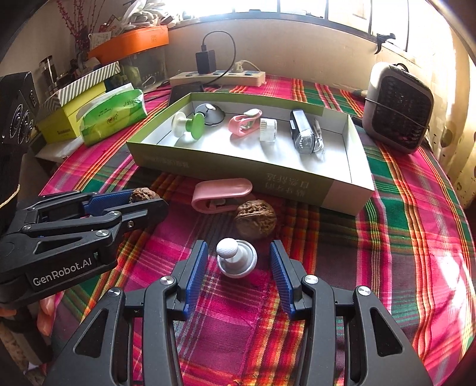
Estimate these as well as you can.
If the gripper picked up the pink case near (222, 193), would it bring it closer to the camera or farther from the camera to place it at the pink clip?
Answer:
Farther
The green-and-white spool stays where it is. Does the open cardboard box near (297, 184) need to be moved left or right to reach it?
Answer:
Left
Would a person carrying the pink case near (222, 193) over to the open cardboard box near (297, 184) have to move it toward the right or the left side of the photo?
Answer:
Right
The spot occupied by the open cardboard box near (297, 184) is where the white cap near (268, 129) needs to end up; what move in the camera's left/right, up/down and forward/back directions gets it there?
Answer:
Right: 13 mm, down: 65 mm, back: 53 mm
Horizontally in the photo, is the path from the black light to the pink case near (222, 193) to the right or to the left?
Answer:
Left
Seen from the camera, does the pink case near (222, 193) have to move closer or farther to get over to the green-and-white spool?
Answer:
Farther
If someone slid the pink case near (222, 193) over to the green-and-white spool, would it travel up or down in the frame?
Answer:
Up
